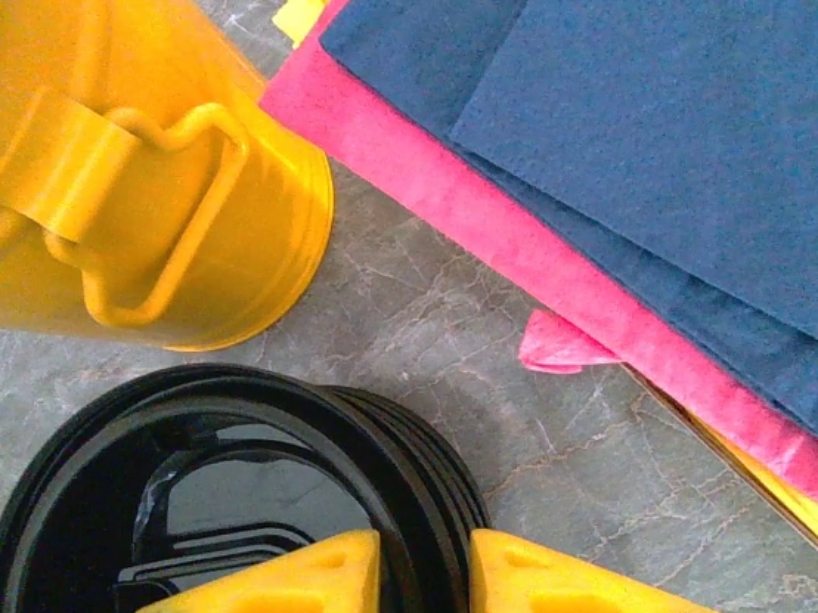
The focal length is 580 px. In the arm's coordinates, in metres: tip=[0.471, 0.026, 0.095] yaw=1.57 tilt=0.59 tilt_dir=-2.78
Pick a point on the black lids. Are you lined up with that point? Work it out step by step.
Black lids: pixel (242, 398)
Where the gripper would land: (433, 551)
Offset right in the picture ≈ -0.036 m
Offset up in the picture ≈ 0.026 m
Picture right, in the arm's axes = (cos(yaw), sin(yaw)) = (cos(1.57), sin(1.57)) = (0.001, 1.000)
Picture up, in the arm's axes = (-sin(yaw), cos(yaw)) = (-1.000, 0.001)
Move = offset right · picture right + offset up · picture up = -0.036 · (0.001, 1.000) + 0.026 · (-1.000, 0.001) = (-0.026, -0.036) m
Target = tip + move = (0.471, 0.026) + (-0.026, -0.036) = (0.445, -0.010) m
Length of the move = √((-0.026)² + (-0.036)²) = 0.044 m
Lined up (within 0.02 m)? 0.044 ≥ 0.02, so no
